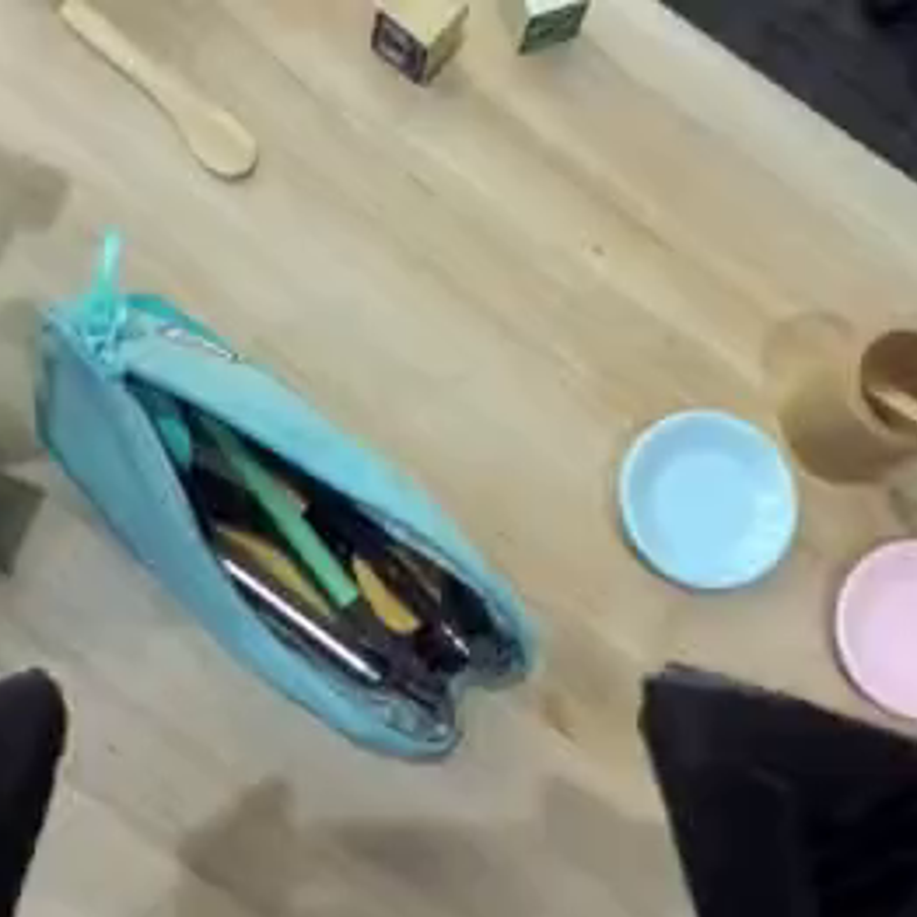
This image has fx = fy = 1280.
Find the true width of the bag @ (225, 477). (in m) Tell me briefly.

The bag @ (225, 477) is approximately 0.087 meters in width.

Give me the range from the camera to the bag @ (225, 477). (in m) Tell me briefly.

The depth of the bag @ (225, 477) is 0.517 meters.

